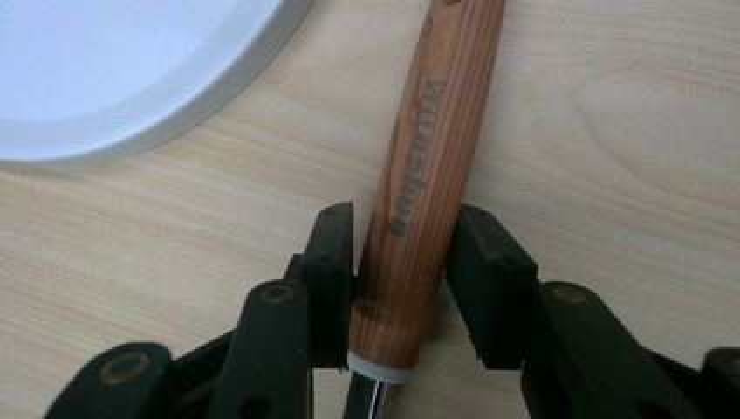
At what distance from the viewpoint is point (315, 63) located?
114mm

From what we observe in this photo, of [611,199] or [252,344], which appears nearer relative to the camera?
[252,344]

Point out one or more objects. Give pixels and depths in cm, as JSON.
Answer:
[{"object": "wooden handle", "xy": [419, 191], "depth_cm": 8.7}]

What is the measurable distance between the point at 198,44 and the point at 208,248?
0.062 metres

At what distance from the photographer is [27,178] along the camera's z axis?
0.133 m

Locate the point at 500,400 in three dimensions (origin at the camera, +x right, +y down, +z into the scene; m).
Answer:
(0.039, 0.056, 0.111)

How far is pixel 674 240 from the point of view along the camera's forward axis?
101mm

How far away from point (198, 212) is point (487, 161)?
0.092 metres

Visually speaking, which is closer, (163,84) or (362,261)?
(362,261)

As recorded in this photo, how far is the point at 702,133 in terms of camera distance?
9.9cm

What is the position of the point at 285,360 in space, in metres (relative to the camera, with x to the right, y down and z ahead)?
(-0.012, 0.021, 0.053)

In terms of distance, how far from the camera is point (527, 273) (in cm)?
6.9

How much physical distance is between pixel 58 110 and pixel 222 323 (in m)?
0.084

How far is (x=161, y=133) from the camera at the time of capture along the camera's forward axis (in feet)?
0.382

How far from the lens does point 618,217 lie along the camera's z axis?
0.103 m

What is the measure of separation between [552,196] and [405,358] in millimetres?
61

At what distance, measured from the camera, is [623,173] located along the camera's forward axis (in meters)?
0.102

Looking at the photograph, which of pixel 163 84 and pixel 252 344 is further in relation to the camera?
pixel 163 84
